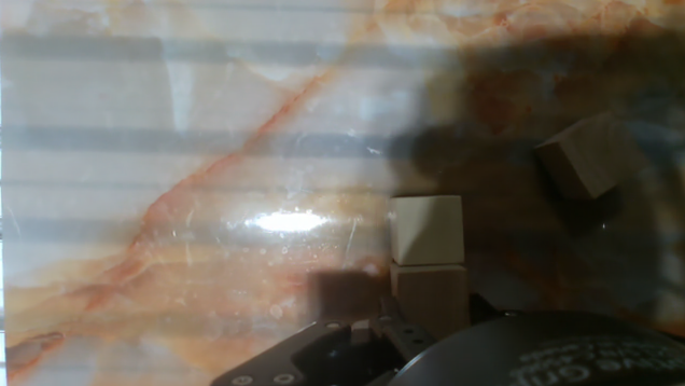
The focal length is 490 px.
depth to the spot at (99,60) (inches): 10
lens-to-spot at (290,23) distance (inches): 10
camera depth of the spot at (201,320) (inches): 10
